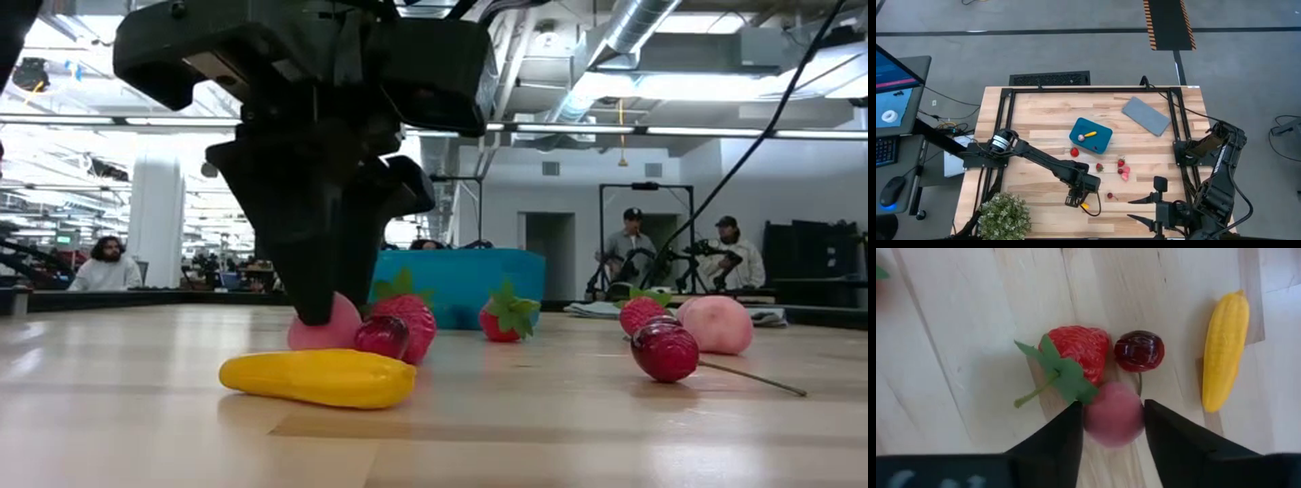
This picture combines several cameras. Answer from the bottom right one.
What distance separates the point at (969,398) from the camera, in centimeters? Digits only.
11.9
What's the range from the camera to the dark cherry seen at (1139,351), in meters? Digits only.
0.101
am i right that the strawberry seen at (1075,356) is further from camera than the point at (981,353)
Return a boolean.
False
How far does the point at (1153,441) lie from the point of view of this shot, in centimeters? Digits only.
9.1
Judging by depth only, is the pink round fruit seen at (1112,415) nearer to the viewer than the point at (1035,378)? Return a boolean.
True
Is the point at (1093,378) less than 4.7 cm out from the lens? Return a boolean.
False
